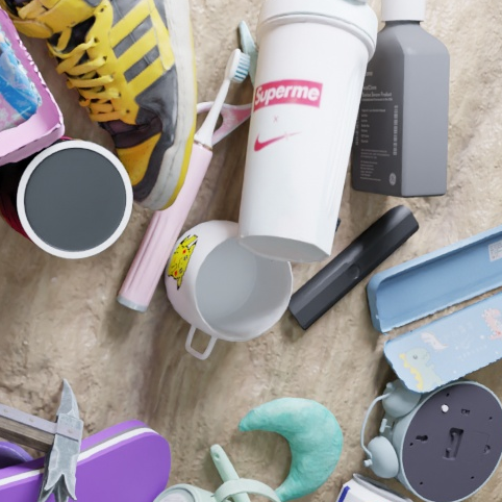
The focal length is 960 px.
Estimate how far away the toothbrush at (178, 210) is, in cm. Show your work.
Edge pixels: (248, 55), (119, 303)
Real size across the line of sight ~ 22.3 cm
Size in pixels = sqrt((248 - 119)**2 + (303 - 55)**2) = 280 px
Distance = focal length * real size / size in pixels = 960 * 22.3 / 280 = 76.5 cm
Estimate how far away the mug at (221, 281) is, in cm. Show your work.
Edge pixels: (206, 221), (205, 359)
Real size across the line of sight ~ 11.3 cm
Size in pixels = sqrt((206 - 205)**2 + (359 - 221)**2) = 138 px
Distance = focal length * real size / size in pixels = 960 * 11.3 / 138 = 78.6 cm
